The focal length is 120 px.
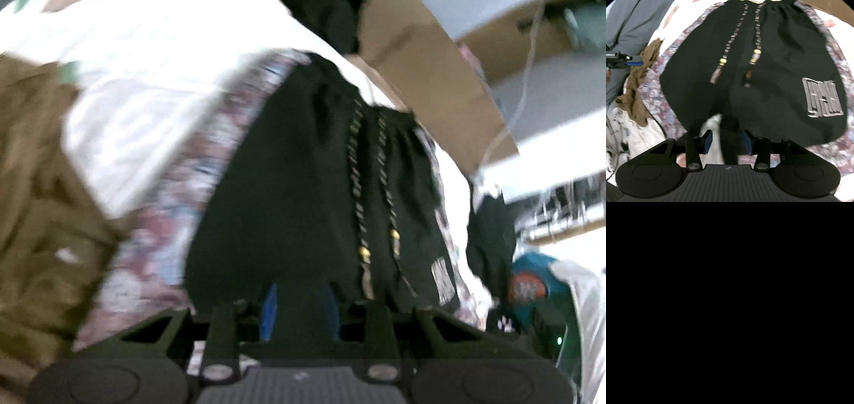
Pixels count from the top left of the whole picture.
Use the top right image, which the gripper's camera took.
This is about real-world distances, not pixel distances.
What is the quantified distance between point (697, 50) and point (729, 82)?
164 millimetres

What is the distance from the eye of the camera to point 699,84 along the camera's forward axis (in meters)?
0.287

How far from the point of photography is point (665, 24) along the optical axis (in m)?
0.462

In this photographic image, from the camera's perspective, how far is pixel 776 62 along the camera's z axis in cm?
23.7

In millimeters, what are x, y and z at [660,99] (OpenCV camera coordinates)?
(-218, -20, 320)

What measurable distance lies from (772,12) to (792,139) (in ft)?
1.193

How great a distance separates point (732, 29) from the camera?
0.972ft

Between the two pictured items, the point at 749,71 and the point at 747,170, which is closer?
the point at 747,170

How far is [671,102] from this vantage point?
0.304 m

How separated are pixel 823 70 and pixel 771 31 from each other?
0.558 feet

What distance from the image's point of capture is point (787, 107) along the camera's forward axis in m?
0.210

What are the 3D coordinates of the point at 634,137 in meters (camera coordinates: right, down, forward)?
(-0.384, 0.130, 0.335)

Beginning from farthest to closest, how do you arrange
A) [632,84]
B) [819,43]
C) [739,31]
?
[632,84]
[739,31]
[819,43]

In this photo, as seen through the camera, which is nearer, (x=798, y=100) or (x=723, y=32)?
(x=798, y=100)

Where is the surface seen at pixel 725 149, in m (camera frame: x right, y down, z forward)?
(-0.008, 0.093, 0.231)

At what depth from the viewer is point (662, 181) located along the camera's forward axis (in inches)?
1.57

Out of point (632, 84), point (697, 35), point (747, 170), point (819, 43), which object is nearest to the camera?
point (747, 170)

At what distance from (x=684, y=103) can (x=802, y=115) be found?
0.920 feet

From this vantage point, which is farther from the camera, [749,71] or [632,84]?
[632,84]

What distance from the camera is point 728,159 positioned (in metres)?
0.224

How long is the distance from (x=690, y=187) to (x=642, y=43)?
78.4 centimetres

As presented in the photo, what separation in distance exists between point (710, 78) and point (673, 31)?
401 mm

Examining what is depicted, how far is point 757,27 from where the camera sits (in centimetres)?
26.7
